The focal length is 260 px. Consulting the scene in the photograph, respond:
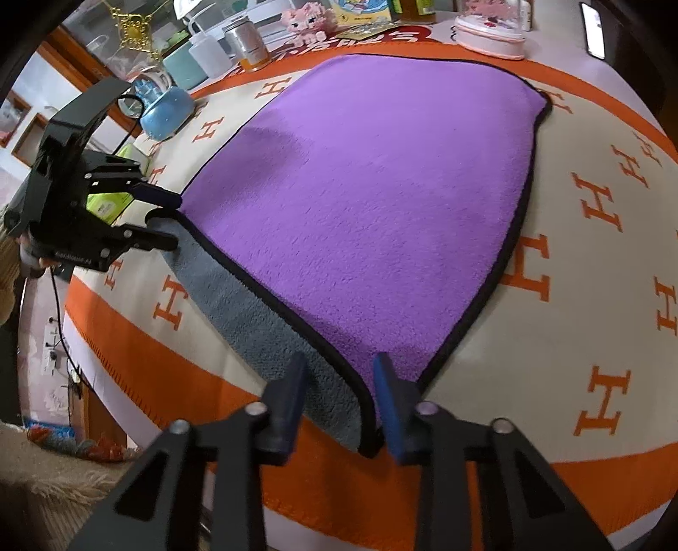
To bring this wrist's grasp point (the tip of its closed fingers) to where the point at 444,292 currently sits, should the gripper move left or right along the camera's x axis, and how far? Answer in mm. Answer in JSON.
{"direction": "right", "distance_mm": 56}

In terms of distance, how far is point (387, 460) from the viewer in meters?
0.121

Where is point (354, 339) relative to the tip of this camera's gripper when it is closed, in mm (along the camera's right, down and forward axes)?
(7, -10, 13)

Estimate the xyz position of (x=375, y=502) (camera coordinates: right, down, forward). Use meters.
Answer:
(0.021, 0.125, 0.114)

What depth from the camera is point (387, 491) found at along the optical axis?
0.115 meters

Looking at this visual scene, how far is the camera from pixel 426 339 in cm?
13.1

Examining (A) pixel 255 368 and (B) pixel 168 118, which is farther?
(B) pixel 168 118

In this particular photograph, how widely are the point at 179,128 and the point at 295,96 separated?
10.00 inches

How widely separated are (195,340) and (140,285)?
4.82 inches

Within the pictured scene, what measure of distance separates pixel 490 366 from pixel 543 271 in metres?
0.069

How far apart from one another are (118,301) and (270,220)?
234mm

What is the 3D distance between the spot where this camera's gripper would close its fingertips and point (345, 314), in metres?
0.029

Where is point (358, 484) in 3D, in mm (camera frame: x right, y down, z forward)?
(11, 113, 121)

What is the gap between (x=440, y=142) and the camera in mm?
159

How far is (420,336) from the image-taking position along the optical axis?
0.434 feet

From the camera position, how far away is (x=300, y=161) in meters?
0.191

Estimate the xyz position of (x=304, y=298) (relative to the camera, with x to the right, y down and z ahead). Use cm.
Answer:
(-2.2, 0.5, 15.7)

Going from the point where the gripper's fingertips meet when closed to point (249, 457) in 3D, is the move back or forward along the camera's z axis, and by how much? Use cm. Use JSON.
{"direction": "back", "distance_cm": 7.4}

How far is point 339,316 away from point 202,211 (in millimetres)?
167

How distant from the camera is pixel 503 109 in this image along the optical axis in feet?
0.471

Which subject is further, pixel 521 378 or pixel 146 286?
pixel 146 286

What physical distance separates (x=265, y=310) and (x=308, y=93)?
0.785 feet

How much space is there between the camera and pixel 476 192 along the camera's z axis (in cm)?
14.2

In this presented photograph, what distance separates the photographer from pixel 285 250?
0.171 metres

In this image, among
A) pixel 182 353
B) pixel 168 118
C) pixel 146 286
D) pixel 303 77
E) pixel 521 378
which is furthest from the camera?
pixel 168 118

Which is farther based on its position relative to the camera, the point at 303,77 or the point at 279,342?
the point at 303,77

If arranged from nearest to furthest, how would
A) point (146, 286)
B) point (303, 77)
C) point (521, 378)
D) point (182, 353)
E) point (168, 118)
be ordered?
1. point (521, 378)
2. point (182, 353)
3. point (146, 286)
4. point (303, 77)
5. point (168, 118)
